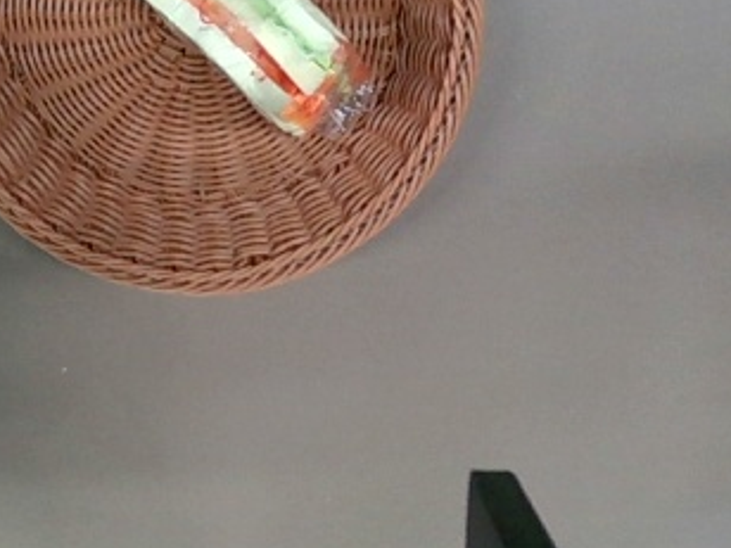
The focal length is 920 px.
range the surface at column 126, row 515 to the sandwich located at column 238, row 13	37.7 cm.
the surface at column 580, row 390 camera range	62.0 cm.
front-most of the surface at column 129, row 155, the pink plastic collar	Pink plastic collar not visible.
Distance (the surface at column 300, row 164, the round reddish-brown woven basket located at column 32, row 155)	15.2 cm.
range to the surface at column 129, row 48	49.3 cm.
